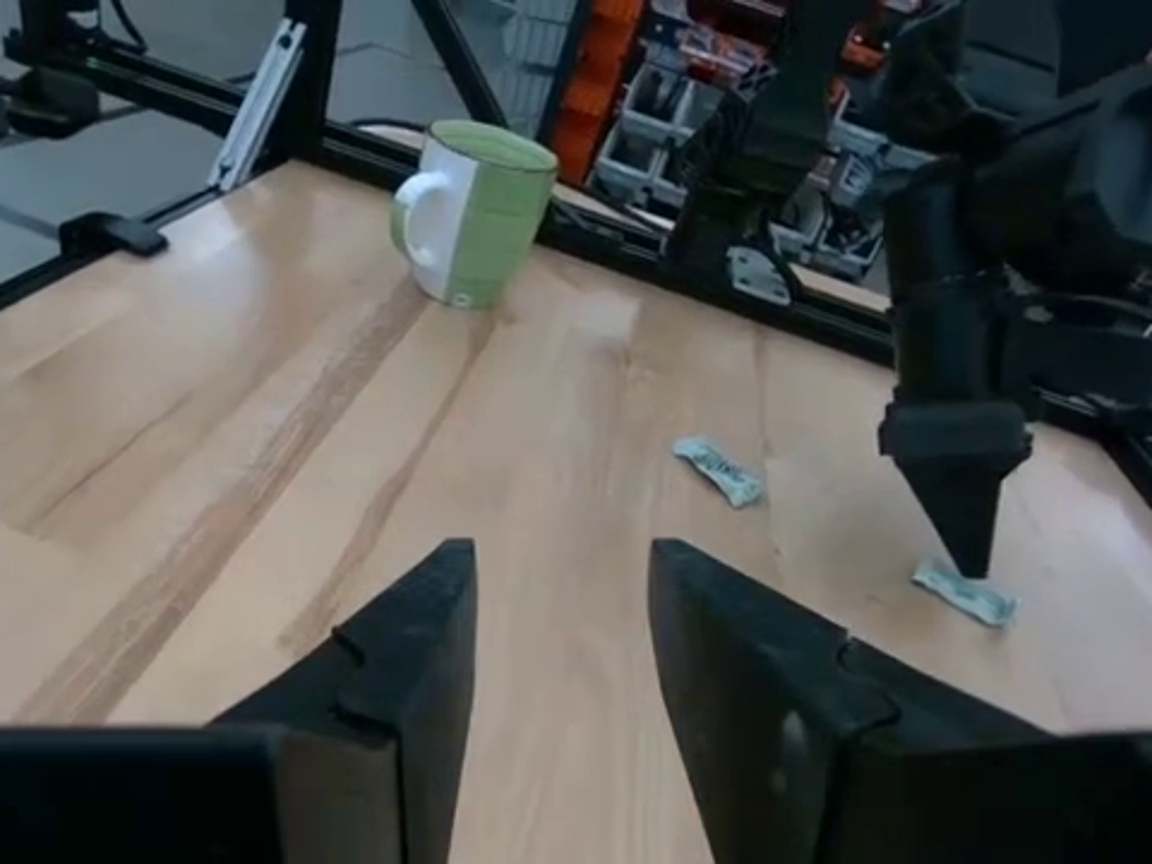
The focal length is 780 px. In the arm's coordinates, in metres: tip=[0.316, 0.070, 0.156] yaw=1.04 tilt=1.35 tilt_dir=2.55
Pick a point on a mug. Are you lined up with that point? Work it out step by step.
Mug: at (486, 214)
Where the gripper would land if it went straight down: below the image
Error right in the image ≈ 0.009 m
Error up in the image ≈ 0.394 m
Image right, in the arm's axes = (cos(yaw), sin(yaw)) = (cos(1.04), sin(1.04)) = (0.506, 0.862)
Image up, in the arm's axes = (-sin(yaw), cos(yaw)) = (-0.862, 0.506)
Move = error right × image right + error up × image up = 0.009 × (0.506, 0.862) + 0.394 × (-0.862, 0.506) = (-0.335, 0.207) m
Goal = tip + move = (0.316, 0.070) + (-0.335, 0.207) = (-0.019, 0.277) m
Distance to move = √((-0.335)² + 0.207²) = 0.394 m
Lined up (within 0.02 m)? 0.394 ≥ 0.02, so no
